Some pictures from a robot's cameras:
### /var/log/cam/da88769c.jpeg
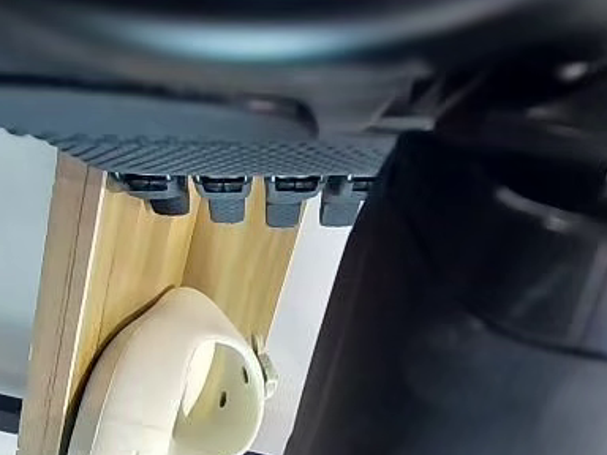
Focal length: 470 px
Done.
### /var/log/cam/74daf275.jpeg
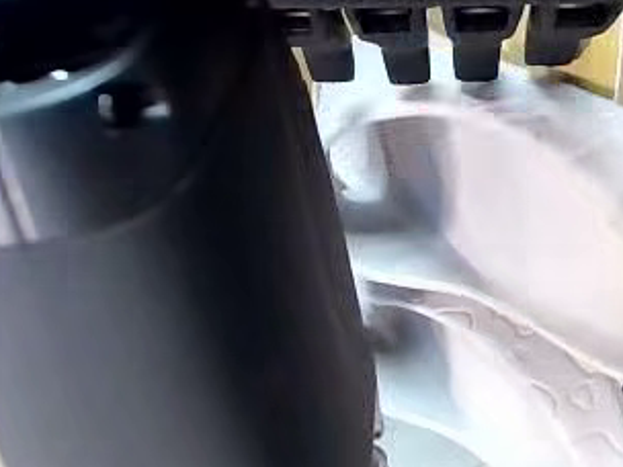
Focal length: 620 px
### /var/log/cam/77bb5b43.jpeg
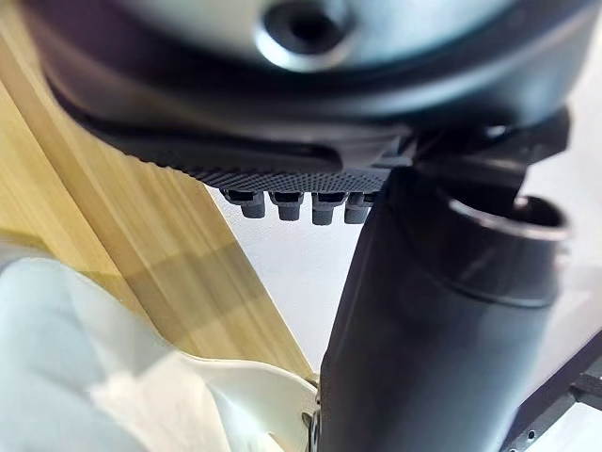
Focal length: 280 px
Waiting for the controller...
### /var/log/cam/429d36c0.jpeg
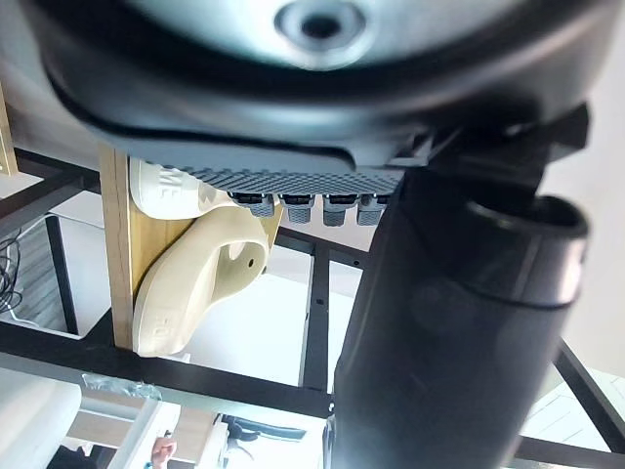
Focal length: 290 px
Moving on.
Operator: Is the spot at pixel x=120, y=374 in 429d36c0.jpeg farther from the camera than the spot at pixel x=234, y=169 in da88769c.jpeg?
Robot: yes
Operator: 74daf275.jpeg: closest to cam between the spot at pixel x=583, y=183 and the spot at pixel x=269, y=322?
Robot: the spot at pixel x=269, y=322
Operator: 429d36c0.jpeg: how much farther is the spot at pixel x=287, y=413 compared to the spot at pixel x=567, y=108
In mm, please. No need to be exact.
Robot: 193 millimeters
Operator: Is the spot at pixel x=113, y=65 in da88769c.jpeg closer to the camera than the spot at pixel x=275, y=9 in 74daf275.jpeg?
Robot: yes
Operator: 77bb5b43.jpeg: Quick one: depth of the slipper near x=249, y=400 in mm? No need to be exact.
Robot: 187 millimeters
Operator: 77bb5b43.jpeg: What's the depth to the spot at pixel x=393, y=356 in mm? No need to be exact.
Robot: 47 millimeters
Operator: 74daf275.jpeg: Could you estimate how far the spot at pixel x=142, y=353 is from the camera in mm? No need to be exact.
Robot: 63 millimeters
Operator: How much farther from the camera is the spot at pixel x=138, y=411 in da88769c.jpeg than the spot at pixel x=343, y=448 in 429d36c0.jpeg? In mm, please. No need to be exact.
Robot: 107 millimeters
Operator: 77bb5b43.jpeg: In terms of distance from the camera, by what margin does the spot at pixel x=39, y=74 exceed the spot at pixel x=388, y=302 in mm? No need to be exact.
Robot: 98 millimeters
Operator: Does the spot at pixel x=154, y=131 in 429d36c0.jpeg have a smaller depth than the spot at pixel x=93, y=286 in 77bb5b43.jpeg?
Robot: yes
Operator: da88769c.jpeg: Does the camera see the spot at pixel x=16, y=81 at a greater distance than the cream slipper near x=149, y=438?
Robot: no
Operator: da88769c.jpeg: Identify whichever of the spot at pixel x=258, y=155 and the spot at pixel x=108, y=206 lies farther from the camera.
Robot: the spot at pixel x=108, y=206
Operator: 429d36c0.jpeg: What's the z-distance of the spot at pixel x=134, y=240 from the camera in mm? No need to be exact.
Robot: 185 millimeters
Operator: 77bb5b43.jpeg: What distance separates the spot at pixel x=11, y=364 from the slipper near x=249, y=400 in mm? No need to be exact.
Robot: 127 millimeters
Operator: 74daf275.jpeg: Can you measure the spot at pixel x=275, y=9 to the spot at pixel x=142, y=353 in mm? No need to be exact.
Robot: 41 millimeters
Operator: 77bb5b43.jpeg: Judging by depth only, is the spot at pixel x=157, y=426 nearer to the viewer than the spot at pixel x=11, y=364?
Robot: no
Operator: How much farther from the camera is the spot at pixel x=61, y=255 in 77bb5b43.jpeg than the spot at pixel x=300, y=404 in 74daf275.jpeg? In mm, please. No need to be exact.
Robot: 74 millimeters
